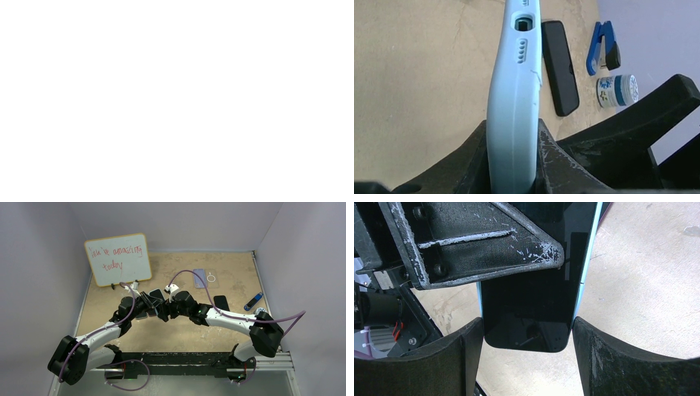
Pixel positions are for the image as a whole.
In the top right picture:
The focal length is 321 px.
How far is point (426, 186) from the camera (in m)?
0.073
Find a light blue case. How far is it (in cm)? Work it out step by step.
Pixel: (514, 76)
Endpoints: (486, 115), (538, 118)
Size in pixels = √((538 − 486)² + (118 − 115)²) = 52 px
True size ≈ 1.3 cm
Depth = focal length × true size / size in pixels = 321 × 1.3 / 52 = 8.0 cm
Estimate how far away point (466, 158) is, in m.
0.094
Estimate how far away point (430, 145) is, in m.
0.284
